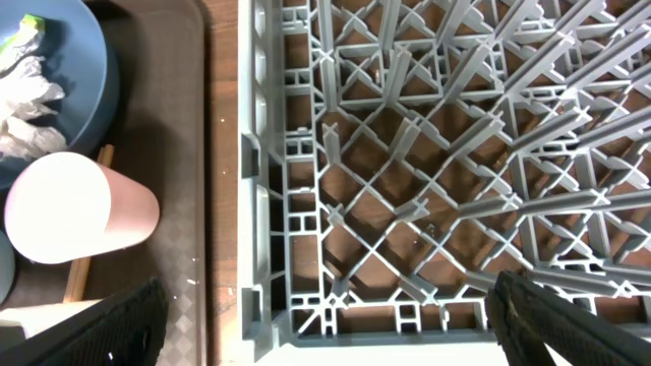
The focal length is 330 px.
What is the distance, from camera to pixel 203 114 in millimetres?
319

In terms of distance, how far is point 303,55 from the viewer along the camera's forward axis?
320 millimetres

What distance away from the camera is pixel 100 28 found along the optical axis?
288 mm

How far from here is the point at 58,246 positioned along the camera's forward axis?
0.740 ft

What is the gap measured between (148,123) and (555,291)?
1.277 feet

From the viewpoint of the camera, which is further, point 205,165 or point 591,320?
point 205,165

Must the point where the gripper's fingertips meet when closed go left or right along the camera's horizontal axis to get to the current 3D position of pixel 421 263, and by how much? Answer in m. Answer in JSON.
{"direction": "right", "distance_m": 0.083}

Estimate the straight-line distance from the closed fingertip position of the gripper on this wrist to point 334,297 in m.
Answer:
0.174

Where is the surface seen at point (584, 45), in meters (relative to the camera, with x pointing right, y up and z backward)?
(0.234, 0.122, -0.292)

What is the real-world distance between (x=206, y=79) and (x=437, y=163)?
23.8 centimetres

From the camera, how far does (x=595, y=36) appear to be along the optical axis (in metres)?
0.296

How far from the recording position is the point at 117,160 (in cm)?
31.9

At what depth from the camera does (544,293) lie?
0.077m

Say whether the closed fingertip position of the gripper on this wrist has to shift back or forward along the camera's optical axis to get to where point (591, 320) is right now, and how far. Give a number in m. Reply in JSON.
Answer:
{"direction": "back", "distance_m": 0.030}

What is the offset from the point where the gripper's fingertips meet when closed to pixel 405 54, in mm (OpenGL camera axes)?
(56, 120, -126)

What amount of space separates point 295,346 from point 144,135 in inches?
9.44

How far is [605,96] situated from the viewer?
0.289m

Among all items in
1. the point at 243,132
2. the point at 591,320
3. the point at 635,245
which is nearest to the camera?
the point at 591,320

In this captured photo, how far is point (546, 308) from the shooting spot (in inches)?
2.88

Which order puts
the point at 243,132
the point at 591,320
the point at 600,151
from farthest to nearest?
the point at 600,151 → the point at 243,132 → the point at 591,320

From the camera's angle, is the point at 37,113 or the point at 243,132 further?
the point at 37,113

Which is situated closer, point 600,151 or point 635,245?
point 635,245

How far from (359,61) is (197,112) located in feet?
0.536

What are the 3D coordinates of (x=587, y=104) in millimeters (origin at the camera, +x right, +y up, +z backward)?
(233, 68, -287)

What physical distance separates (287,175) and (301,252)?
0.227ft

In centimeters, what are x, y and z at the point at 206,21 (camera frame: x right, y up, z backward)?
(-12.0, 16.6, -34.1)

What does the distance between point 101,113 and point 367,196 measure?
24.6 cm
